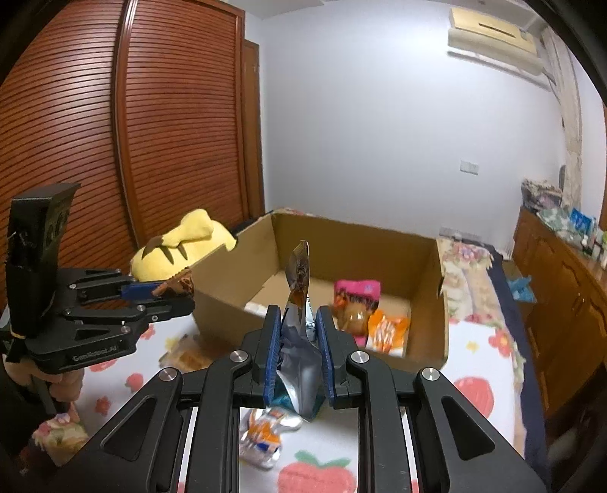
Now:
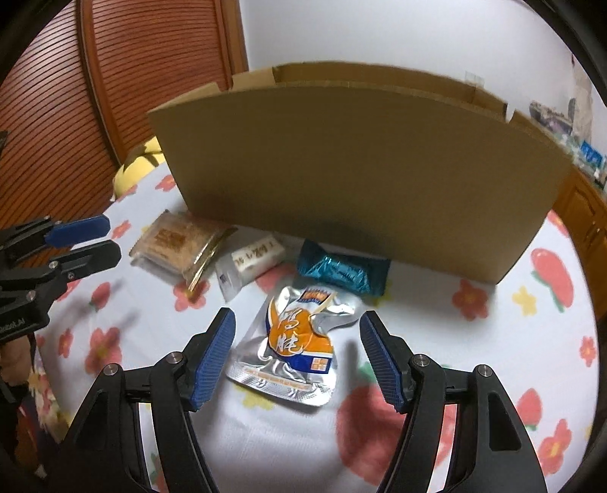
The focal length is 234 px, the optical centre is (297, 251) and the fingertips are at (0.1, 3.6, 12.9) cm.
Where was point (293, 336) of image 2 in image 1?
[260, 433]
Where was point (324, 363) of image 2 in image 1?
[275, 448]
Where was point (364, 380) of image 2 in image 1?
[298, 459]
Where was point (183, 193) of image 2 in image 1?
[200, 328]
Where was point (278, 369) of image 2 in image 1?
[251, 447]
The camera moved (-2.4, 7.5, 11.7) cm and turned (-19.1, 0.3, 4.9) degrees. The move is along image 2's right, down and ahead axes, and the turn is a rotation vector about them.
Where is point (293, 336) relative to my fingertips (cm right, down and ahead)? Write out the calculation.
In image 1: (260, 433)
Lens distortion: too large to triangulate
Estimated depth ≈ 12.2 cm
Right of the camera ≈ -0.2 cm
Down from the camera ≈ 4.7 cm
From the fingertips = (right, down, depth) − fingertips = (-0.2, 4.7, 12.2) − (0.1, 3.6, 12.9) = (-0.3, 1.1, -0.7) cm
Would the fingertips close on that exact spot? yes
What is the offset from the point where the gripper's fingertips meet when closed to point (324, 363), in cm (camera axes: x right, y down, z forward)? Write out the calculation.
In image 1: (275, 448)
Lens distortion: too large to triangulate
Estimated depth ≈ 11.2 cm
Right of the camera ≈ 1.4 cm
Down from the camera ≈ 5.9 cm
From the fingertips = (right, down, depth) − fingertips = (1.4, 5.9, 11.2) − (0.1, 3.6, 12.9) = (1.3, 2.3, -1.7) cm
Would the fingertips close on that exact spot? maybe
